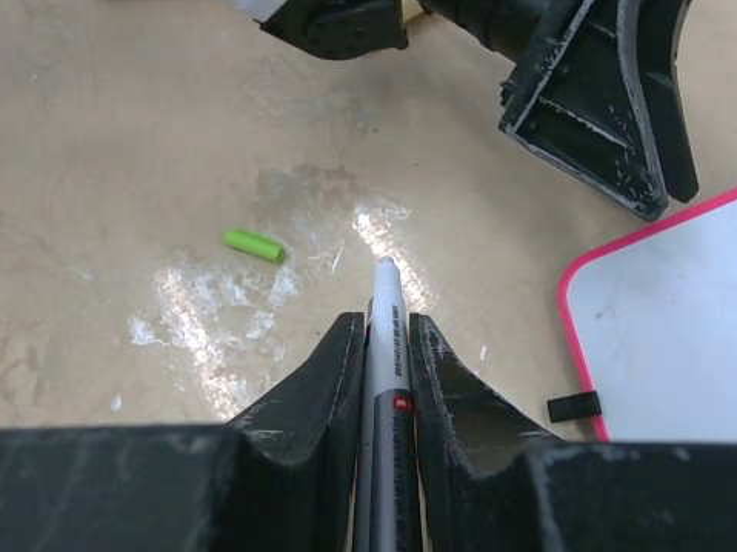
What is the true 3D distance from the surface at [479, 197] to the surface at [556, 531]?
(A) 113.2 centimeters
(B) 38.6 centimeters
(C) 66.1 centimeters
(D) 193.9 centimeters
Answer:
B
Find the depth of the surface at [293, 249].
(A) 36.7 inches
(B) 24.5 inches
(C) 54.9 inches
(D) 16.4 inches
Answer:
D
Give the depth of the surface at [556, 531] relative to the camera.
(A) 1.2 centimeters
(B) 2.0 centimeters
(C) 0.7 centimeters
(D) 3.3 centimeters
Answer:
D
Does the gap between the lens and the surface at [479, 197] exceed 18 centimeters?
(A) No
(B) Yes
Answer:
B
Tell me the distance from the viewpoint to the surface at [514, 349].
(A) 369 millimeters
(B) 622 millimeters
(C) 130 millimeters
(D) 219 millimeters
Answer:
A
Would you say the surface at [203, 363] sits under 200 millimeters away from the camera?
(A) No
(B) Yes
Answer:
A
